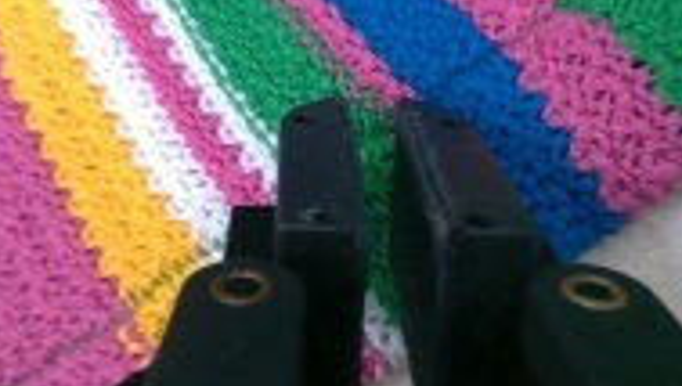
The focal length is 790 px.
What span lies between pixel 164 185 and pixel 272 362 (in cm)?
5.0

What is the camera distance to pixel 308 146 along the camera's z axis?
0.085 meters

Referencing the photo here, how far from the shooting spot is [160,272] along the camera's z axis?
0.327 feet

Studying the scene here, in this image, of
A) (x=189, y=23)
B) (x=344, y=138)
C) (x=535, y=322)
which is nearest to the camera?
(x=535, y=322)

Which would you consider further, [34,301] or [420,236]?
[34,301]

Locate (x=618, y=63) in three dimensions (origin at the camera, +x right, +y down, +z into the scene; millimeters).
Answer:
(31, -15, 89)

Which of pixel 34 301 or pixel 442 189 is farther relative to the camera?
pixel 34 301

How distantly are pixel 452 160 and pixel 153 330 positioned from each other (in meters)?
0.044

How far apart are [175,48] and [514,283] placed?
6.4 cm

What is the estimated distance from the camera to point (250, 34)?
10.6 cm

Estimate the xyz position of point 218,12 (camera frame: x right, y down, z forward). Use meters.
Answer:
(-0.018, -0.026, 0.110)

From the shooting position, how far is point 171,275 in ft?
0.326

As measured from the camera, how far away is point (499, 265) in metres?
0.069

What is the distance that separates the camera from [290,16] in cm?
10.4

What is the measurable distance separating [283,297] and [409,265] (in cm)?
2.0

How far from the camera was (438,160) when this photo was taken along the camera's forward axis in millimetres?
81

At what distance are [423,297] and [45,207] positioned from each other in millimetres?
62

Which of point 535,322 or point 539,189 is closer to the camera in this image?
point 535,322

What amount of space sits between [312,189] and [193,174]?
1.20 inches

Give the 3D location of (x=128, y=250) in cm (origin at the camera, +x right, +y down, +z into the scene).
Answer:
(-2.8, 0.7, 10.2)

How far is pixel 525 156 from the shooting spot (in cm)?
9.1

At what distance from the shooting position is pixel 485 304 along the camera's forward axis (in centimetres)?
7.0

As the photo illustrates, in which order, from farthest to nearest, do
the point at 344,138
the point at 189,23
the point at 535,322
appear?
the point at 189,23, the point at 344,138, the point at 535,322
